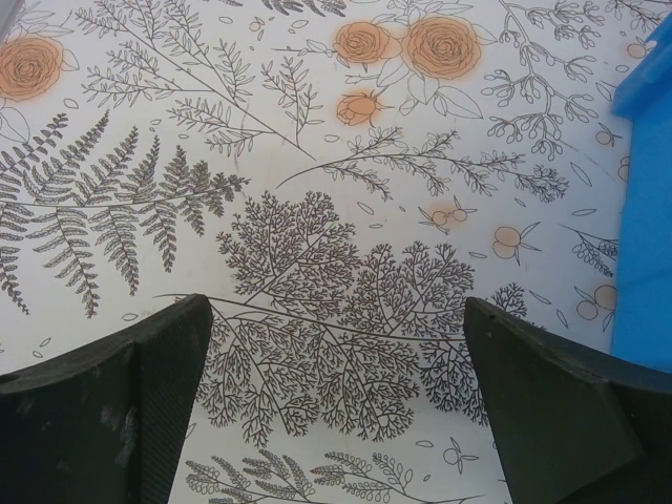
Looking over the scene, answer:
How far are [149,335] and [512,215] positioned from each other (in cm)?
15.5

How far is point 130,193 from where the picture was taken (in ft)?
0.630

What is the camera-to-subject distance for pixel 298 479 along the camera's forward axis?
0.515ft

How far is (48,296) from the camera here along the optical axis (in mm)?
180

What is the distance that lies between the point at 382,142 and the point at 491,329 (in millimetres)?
107

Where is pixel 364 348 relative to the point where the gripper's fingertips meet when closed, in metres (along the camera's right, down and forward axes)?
(0.012, 0.021, 0.020)

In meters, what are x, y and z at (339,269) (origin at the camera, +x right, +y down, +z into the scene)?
(0.003, 0.007, 0.179)

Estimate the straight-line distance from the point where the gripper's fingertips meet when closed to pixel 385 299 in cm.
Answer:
3.4

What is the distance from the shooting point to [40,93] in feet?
0.685

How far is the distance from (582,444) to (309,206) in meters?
0.136

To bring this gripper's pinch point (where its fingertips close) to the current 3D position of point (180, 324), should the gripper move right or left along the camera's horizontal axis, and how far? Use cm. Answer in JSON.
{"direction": "left", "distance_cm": 4.4}

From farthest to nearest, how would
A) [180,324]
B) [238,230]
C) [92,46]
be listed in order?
[92,46] > [238,230] > [180,324]

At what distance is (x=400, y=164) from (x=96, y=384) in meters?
0.154

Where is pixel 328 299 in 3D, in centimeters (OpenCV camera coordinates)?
(-0.2, 2.0, 17.6)

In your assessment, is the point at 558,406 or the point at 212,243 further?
the point at 212,243

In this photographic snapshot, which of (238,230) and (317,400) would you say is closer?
(317,400)

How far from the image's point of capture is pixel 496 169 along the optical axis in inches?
7.48

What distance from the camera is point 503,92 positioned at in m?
0.201

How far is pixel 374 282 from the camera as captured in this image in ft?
0.581

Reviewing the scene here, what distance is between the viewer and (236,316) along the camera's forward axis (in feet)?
0.574

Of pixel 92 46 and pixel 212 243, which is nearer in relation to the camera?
pixel 212 243

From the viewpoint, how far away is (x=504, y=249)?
0.179m

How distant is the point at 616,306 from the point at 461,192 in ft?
0.262

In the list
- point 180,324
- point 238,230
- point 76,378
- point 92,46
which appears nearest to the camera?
point 76,378

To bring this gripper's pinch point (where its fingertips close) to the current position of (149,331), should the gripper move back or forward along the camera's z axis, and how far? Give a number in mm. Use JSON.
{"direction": "back", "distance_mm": 47}

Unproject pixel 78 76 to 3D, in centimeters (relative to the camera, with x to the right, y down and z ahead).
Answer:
(-13.2, -9.2, 21.1)

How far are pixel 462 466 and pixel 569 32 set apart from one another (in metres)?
0.215
